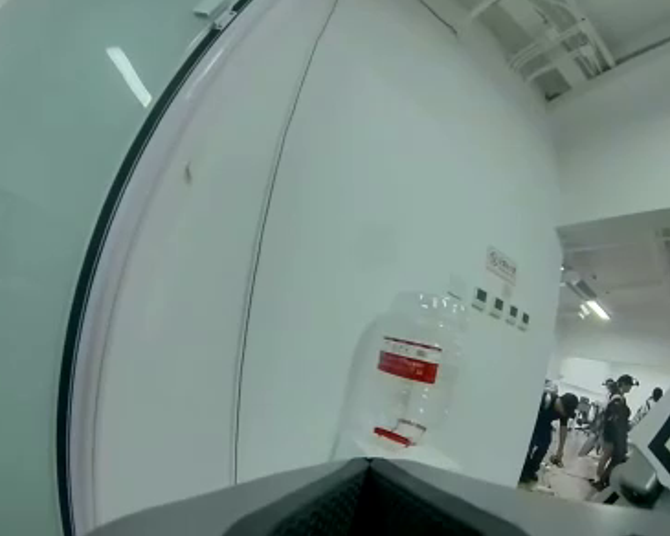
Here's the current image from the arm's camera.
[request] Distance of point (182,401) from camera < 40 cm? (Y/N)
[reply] N.
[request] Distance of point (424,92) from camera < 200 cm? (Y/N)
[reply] Y.
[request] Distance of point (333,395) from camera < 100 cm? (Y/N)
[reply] Y.
